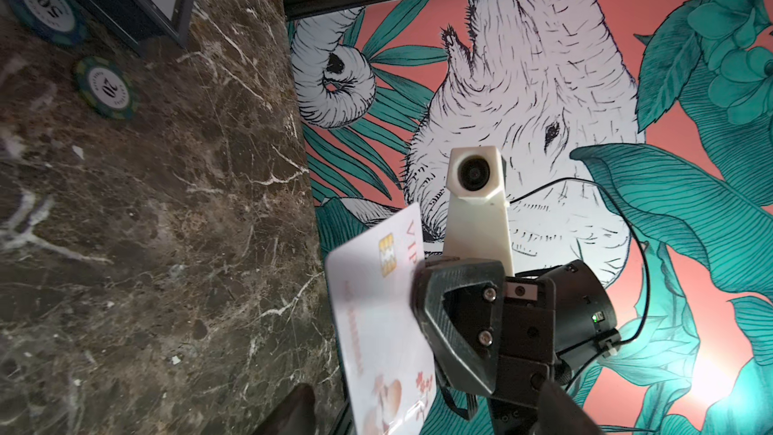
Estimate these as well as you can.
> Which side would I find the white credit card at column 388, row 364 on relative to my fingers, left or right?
Left
